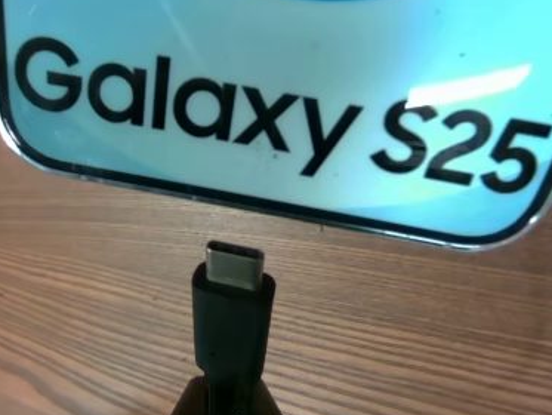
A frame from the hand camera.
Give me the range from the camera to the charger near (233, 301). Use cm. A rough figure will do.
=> It's roughly 8 cm from the lens.
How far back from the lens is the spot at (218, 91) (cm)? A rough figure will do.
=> Roughly 8 cm from the viewpoint.
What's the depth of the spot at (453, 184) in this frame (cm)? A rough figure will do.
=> 8 cm.
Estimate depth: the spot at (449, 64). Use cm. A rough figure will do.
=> Its depth is about 7 cm.
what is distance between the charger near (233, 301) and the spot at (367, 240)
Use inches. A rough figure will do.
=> About 10 in apart.
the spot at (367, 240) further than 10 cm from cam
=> yes
